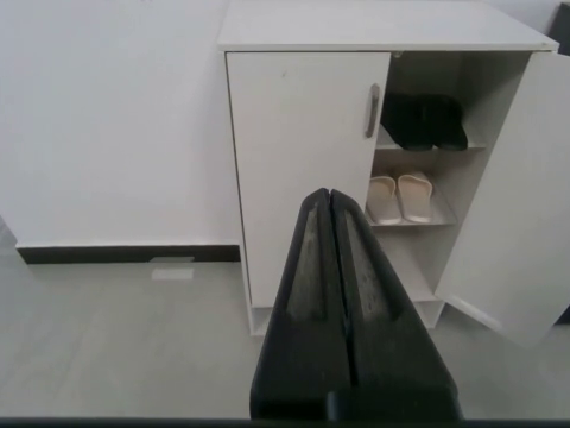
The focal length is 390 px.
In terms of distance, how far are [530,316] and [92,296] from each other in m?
1.239

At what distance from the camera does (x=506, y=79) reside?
2.465ft

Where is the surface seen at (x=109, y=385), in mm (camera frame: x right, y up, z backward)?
(-459, -451, -1022)

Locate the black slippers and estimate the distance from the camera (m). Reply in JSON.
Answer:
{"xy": [424, 121], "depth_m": 0.860}

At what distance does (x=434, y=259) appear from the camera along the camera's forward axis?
109.3 cm

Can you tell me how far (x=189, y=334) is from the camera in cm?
113.6

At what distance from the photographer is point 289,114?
0.699m

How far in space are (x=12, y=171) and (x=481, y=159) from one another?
3.939 ft

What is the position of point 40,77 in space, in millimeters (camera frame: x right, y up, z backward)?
(-562, 313, -911)

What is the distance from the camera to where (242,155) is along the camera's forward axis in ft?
2.447

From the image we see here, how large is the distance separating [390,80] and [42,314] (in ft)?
3.938

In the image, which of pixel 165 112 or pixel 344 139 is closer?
pixel 344 139

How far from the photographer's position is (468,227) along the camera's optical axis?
92.2 centimetres

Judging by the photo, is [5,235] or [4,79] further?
[5,235]

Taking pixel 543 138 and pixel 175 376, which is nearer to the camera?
pixel 543 138

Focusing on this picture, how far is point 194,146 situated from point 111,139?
21.1 centimetres

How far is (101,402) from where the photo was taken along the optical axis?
990mm

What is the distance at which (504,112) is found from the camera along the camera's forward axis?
75.4 cm
